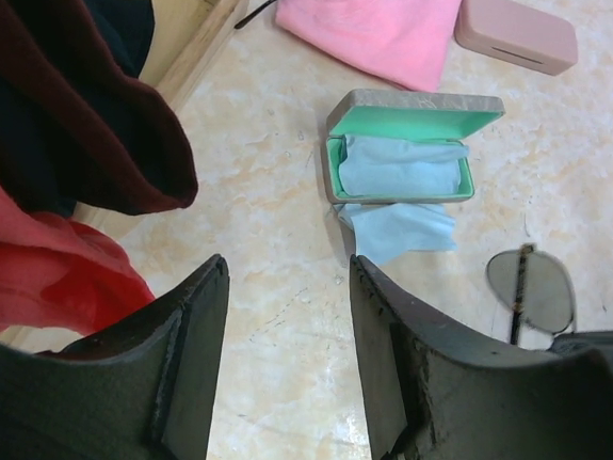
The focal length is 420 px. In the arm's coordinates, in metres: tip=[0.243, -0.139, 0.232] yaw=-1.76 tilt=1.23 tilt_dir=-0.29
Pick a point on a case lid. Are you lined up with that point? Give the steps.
Case lid: at (403, 115)
Where the gripper would land if it went straight down: (225, 321)
Error right in the image ≈ 0.144 m
Error up in the image ≈ 0.178 m
Image right, in the arm's axes = (cos(yaw), sin(yaw)) = (cos(-1.76), sin(-1.76)) = (-0.188, -0.982)
Image up, in the arm's axes = (-sin(yaw), cos(yaw)) = (0.982, -0.188)
Move = error right × image right + error up × image up = 0.144 × (-0.188, -0.982) + 0.178 × (0.982, -0.188) = (0.148, -0.175) m
New position = tip + move = (0.243, -0.139) + (0.148, -0.175) = (0.391, -0.314) m
Length of the move = √(0.148² + (-0.175)²) = 0.229 m
Lined up (within 0.02 m)? 0.229 ≥ 0.02, so no
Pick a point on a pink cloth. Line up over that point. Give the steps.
Pink cloth: at (382, 17)
Where the gripper would land if it went straight down: (225, 321)
Error right in the image ≈ 0.152 m
Error up in the image ≈ 0.327 m
Image right, in the arm's axes = (cos(yaw), sin(yaw)) = (cos(-1.76), sin(-1.76)) = (-0.188, -0.982)
Image up, in the arm's axes = (-sin(yaw), cos(yaw)) = (0.982, -0.188)
Move = error right × image right + error up × image up = 0.152 × (-0.188, -0.982) + 0.327 × (0.982, -0.188) = (0.293, -0.211) m
New position = tip + move = (0.243, -0.139) + (0.293, -0.211) = (0.536, -0.350) m
Length of the move = √(0.293² + (-0.211)²) = 0.361 m
Lined up before moving (within 0.02 m)? 0.361 ≥ 0.02, so no
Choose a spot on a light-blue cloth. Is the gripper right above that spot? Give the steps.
Light-blue cloth: at (401, 169)
Where the gripper would land if it went straight down: (225, 321)
Error right in the image ≈ 0.173 m
Error up in the image ≈ 0.157 m
Image right, in the arm's axes = (cos(yaw), sin(yaw)) = (cos(-1.76), sin(-1.76)) = (-0.188, -0.982)
Image up, in the arm's axes = (-sin(yaw), cos(yaw)) = (0.982, -0.188)
Move = error right × image right + error up × image up = 0.173 × (-0.188, -0.982) + 0.157 × (0.982, -0.188) = (0.122, -0.199) m
New position = tip + move = (0.243, -0.139) + (0.122, -0.199) = (0.365, -0.338) m
Length of the move = √(0.122² + (-0.199)²) = 0.233 m
Lined up (within 0.02 m)? 0.233 ≥ 0.02, so no
